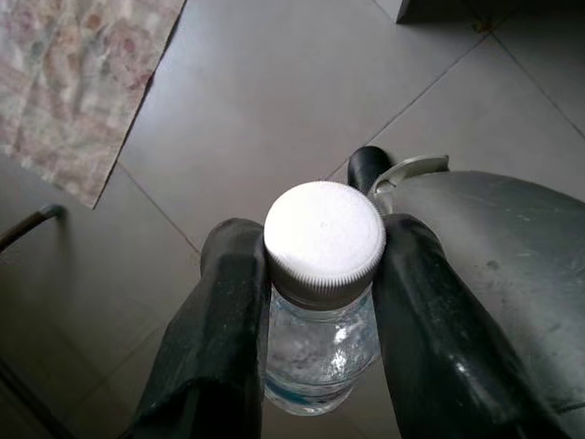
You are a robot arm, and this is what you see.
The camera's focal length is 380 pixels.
Q: Do you think the point at (76, 331) or the point at (368, 147) is closer to the camera?
A: the point at (368, 147)
Q: Does the point at (243, 158) sit beyond the 38 centimeters mark from the camera? (yes/no)
A: yes
Q: Does the point at (417, 327) lie farther from the camera than the point at (107, 121)? (yes/no)
A: no
Q: Could you estimate how far the point at (97, 148) is from the camera in cm?
A: 69.9 centimeters
Q: Distance of the point at (233, 161) from the lens in cm?
A: 65.9 centimeters
